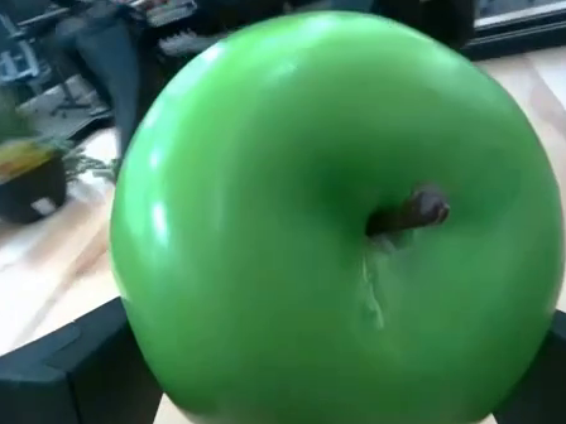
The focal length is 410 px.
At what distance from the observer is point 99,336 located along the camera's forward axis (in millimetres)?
68

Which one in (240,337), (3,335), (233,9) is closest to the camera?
(240,337)

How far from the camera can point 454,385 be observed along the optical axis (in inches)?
2.36

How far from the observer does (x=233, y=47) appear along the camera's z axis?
0.214ft

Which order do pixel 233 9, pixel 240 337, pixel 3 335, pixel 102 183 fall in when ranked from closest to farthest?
1. pixel 240 337
2. pixel 233 9
3. pixel 3 335
4. pixel 102 183

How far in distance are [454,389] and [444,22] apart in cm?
14.5

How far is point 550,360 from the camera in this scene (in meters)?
0.071

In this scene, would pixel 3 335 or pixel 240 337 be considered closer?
pixel 240 337

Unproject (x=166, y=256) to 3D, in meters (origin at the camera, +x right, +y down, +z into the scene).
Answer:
(-0.017, 0.007, 0.060)

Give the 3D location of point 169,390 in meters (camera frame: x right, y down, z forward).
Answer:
(-0.019, 0.029, 0.066)

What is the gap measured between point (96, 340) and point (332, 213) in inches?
1.74

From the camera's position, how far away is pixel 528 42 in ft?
1.587

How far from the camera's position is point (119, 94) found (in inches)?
7.60

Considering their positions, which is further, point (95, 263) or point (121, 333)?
point (95, 263)

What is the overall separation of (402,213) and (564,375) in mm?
41

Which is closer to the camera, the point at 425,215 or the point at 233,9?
the point at 425,215

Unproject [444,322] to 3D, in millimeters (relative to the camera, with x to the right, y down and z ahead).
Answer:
(24, 17, 61)

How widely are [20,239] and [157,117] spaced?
1.538 ft

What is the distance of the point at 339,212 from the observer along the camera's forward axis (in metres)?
0.060

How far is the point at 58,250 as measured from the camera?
1.342 ft

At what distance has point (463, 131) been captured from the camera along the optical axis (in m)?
0.061

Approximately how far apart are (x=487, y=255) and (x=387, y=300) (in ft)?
0.056
